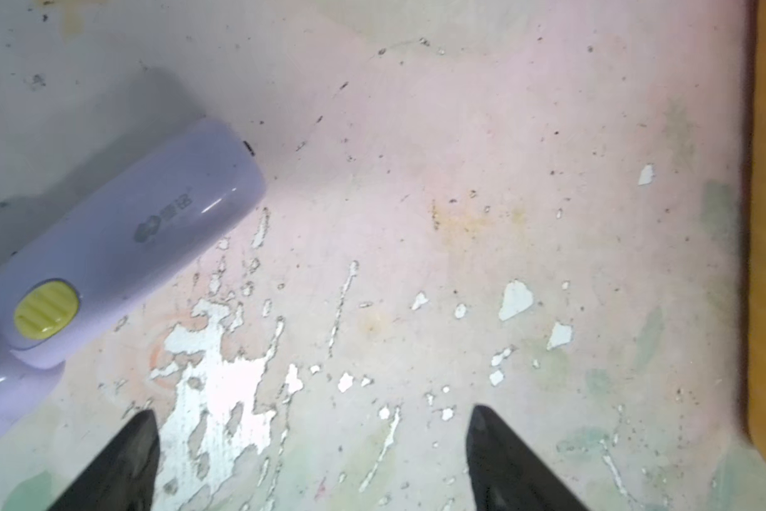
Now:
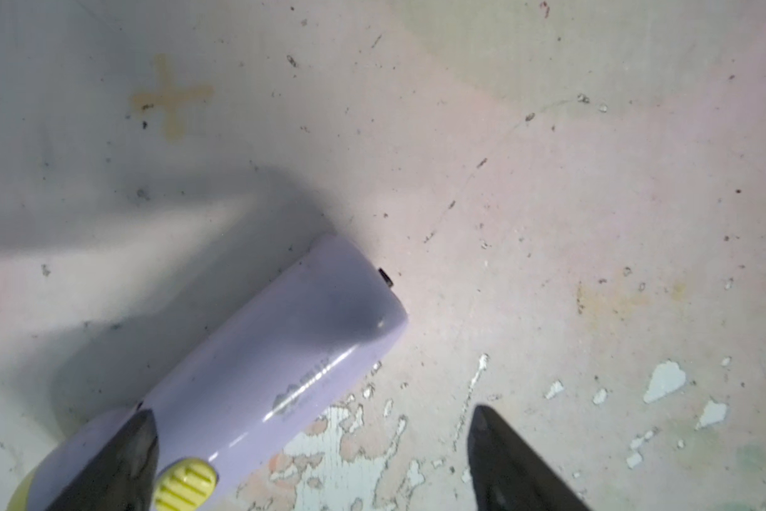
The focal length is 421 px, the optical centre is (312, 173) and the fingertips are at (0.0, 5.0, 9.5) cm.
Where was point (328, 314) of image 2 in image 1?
[194, 167]
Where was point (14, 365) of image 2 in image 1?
out of view
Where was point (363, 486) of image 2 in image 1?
[244, 389]
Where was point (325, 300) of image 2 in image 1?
[193, 158]
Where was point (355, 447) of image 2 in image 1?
[236, 347]
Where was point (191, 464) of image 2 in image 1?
[57, 285]
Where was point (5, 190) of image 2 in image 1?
out of view
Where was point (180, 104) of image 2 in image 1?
[78, 4]
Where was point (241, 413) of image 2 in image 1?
[105, 240]
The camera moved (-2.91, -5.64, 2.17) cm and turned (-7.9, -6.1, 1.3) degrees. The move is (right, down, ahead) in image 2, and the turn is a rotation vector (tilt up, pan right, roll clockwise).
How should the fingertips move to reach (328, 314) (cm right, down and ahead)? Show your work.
Match in image 1: (194, 167)
Lens distortion: small
With the camera's turn undone = (194, 167) rotated by (7.9, 6.1, -1.3) degrees = (239, 111)
Shift in y = 111 − 314 = -203 px
Pixels from centre = 111 − 173 = -62 px
Depth = (focal length × move down − pixels from centre × move ahead) ÷ shift = (421 × (-5.64) − (-62) × 2.17) ÷ (-203) = (-2374.44 − (-134.54)) ÷ (-203) = -2239.9 ÷ (-203) = 11.0 cm
Right of the camera ≈ 0.4 cm
Down from the camera ≈ 3.4 cm
From the fingertips = (right, down, depth) − fingertips = (0.4, 3.4, 11.0) − (0.0, 5.0, 9.5) = (0.4, -1.6, 1.5) cm
Would the fingertips close on that exact spot? no
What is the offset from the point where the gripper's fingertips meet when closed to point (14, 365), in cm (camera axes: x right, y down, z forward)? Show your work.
Match in image 1: out of view, so can't triangulate
Depth ≈ 13.6 cm
Right of the camera ≈ -9.6 cm
Down from the camera ≈ 5.7 cm
From the fingertips = (right, down, depth) − fingertips = (-9.6, 5.7, 13.6) − (0.0, 5.0, 9.5) = (-9.6, 0.7, 4.1) cm
Would the fingertips close on that exact spot? no
